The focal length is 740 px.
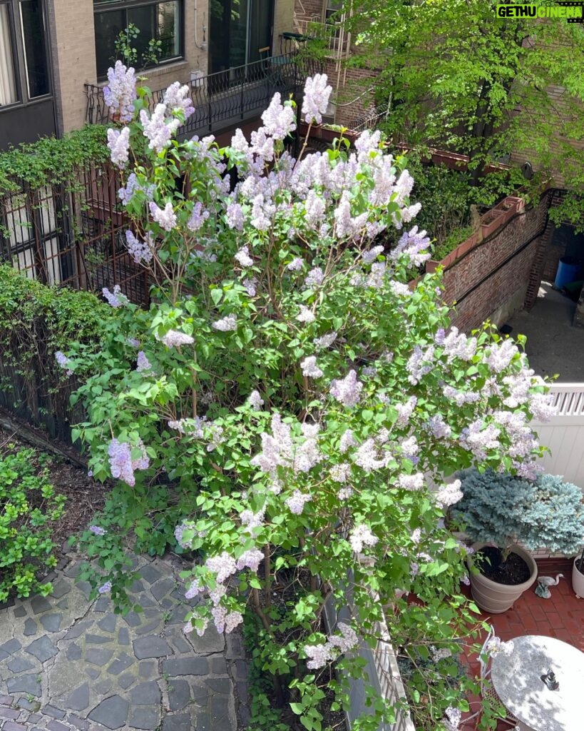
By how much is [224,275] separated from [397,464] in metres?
2.49

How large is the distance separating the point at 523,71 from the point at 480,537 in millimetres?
7211

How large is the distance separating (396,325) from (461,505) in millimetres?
3286

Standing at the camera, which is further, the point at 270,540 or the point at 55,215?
the point at 55,215

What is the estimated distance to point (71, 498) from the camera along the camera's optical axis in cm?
819

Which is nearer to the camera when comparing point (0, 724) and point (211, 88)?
point (0, 724)

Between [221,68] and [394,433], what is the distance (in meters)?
12.7

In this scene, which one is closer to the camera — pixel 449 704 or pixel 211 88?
pixel 449 704

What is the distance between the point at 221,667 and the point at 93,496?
252 centimetres

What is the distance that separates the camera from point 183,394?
5.86 metres

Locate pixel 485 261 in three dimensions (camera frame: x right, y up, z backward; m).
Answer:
(3.15, 1.68, -12.03)

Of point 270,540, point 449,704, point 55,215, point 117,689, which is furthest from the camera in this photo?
point 55,215

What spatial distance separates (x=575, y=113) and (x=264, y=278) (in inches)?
337

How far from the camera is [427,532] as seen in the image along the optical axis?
15.6ft

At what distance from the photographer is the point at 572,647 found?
270 inches

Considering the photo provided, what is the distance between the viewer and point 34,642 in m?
6.75

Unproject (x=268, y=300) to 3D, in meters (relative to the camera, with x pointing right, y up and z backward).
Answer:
(-0.18, 0.49, -5.64)

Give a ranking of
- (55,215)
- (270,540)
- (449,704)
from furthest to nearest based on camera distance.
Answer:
(55,215) > (449,704) > (270,540)

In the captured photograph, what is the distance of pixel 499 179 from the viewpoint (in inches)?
500

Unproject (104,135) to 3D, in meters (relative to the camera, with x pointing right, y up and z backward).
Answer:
(-2.78, 3.40, -11.02)

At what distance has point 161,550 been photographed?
5.74 metres

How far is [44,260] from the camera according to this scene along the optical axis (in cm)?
1018

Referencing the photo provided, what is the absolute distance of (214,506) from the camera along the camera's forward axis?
4.95 metres
